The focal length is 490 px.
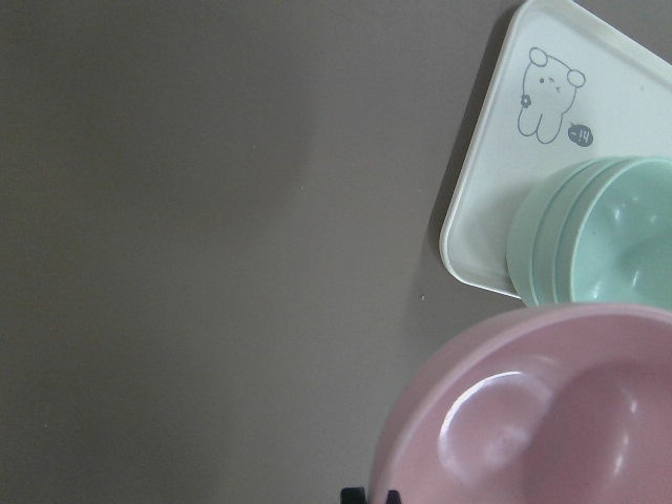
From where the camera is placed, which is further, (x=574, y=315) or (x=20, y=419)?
(x=20, y=419)

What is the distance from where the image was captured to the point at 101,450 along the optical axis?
0.312 meters

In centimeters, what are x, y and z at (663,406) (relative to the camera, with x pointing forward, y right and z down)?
(19.7, 13.3, 6.2)

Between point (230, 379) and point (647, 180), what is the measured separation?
31.8cm

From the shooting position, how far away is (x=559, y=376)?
20.1cm

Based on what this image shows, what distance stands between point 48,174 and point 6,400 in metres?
0.136

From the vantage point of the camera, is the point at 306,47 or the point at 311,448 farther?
the point at 311,448

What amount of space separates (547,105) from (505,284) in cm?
14.4

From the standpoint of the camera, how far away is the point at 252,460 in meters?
0.351

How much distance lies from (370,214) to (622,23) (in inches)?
10.41

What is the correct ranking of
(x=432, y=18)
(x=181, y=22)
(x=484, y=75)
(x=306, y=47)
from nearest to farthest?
1. (x=181, y=22)
2. (x=306, y=47)
3. (x=432, y=18)
4. (x=484, y=75)

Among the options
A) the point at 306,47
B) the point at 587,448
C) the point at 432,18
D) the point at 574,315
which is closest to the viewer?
the point at 574,315

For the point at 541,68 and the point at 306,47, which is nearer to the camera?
the point at 306,47

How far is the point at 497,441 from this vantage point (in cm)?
20.6

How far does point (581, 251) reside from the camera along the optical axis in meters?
0.371

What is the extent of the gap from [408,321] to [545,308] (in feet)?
0.684

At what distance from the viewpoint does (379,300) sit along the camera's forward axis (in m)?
0.363

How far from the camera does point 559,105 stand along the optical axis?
0.384 meters

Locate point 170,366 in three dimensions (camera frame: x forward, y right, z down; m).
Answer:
(0.318, -0.108, 0.074)

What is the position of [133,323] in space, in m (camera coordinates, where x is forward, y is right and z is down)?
(0.304, -0.126, 0.044)

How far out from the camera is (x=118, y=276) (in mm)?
295

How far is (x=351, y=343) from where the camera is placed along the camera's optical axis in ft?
1.184

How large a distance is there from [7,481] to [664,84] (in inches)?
22.63
